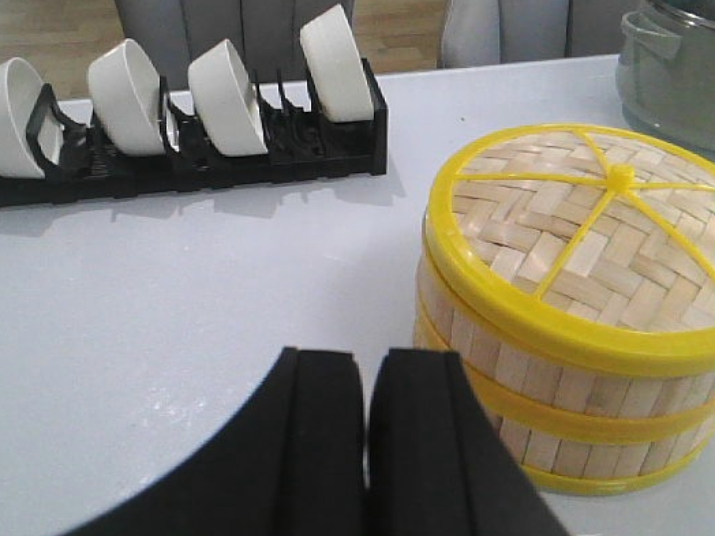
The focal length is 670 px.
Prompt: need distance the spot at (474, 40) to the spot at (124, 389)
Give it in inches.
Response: 28.1 inches

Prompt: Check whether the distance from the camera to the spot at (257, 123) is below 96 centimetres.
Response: yes

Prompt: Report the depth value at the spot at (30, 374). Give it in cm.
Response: 50.6 centimetres

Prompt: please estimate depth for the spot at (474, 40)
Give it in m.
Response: 0.963 metres

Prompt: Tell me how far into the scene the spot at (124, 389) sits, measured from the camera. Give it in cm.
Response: 49.5 centimetres

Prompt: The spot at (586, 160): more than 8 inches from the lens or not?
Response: yes

